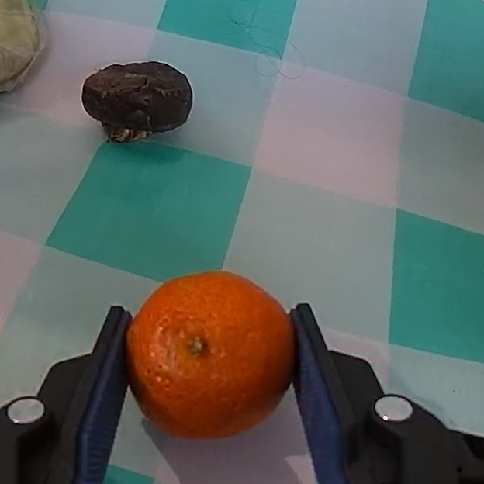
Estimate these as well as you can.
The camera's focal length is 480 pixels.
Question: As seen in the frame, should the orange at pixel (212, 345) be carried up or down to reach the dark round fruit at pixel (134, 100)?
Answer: up

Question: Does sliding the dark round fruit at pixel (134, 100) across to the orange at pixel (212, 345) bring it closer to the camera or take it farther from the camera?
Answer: closer

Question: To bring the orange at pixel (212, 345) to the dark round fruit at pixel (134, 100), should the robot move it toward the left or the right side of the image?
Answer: left

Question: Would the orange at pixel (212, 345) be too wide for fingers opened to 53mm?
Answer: no

